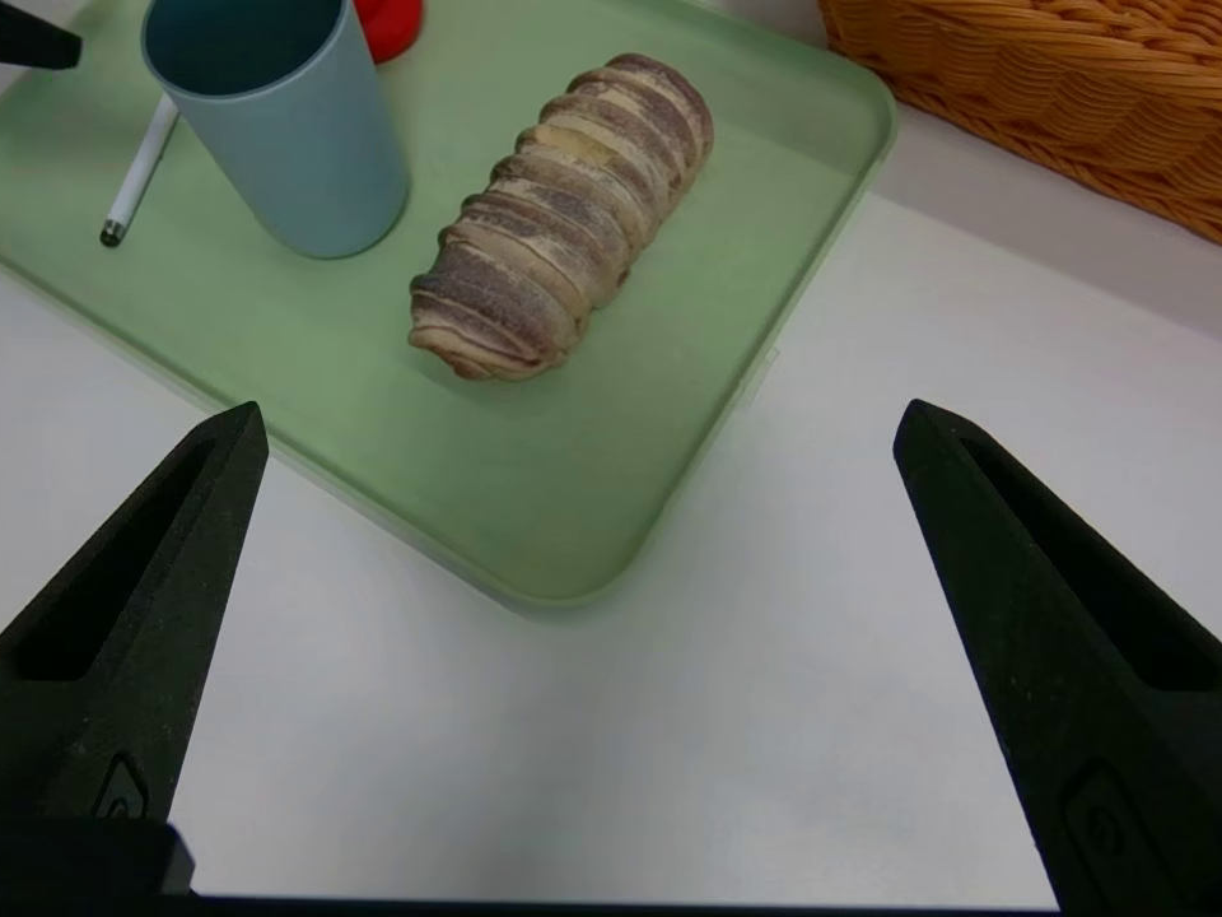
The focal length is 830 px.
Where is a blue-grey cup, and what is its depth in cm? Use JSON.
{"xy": [260, 46], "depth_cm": 31.0}
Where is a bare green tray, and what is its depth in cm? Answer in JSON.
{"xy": [526, 475], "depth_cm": 31.7}
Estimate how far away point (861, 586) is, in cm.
29.0
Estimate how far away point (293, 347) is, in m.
0.348
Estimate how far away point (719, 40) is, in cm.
36.8
